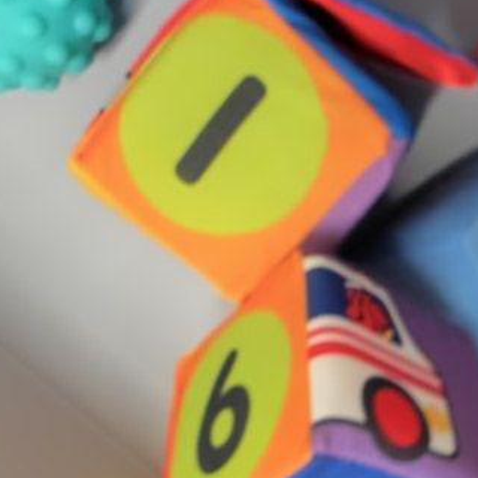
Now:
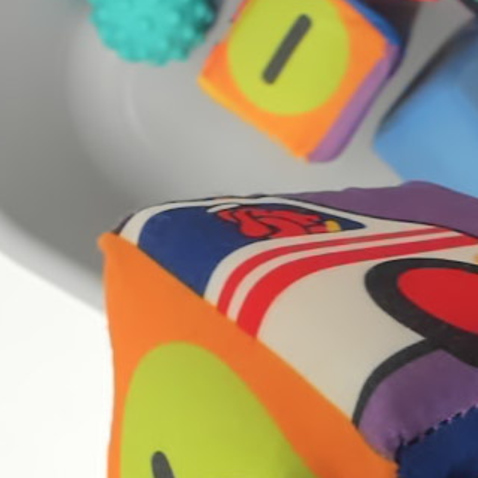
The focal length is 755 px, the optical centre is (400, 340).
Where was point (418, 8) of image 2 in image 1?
[435, 90]
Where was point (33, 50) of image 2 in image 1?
out of view
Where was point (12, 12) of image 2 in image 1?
out of view
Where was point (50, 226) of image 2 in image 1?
out of view
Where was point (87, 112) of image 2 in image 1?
out of view
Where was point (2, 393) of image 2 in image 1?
out of view
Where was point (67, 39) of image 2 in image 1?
out of view
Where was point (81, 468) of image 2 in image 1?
out of view
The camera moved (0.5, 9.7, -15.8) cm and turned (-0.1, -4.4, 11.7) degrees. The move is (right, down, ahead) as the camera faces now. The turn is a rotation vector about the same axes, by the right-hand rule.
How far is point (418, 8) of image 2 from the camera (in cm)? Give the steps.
In image 1: (435, 90)
Lens distortion: small
Without the rotation = (435, 90) rotated by (0.1, 4.4, -11.7) degrees = (441, 80)
Shift in y = 80 - 8 = 72 px
Pixels from centre = 80 - 340 = -260 px
Depth = (focal length · move down - pixels from centre · move ahead) / shift = (755 · 9.7 - (-260) · (-15.8)) / 72 = (7323.5 - 4108) / 72 = 3215.5 / 72 = 44.7 cm
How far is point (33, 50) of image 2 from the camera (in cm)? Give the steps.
In image 1: out of view, so can't triangulate
Estimated depth ≈ 43.1 cm
